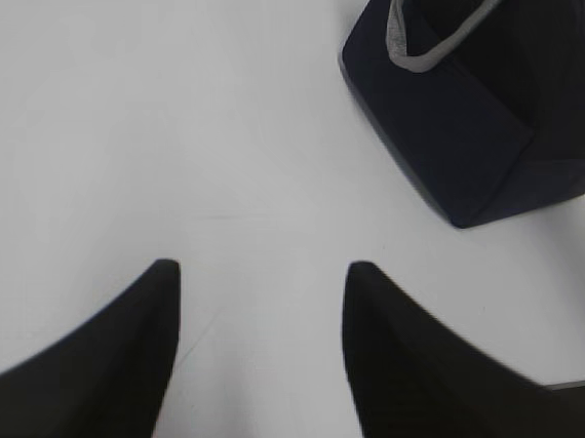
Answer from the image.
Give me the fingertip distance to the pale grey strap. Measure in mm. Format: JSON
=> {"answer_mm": 331}
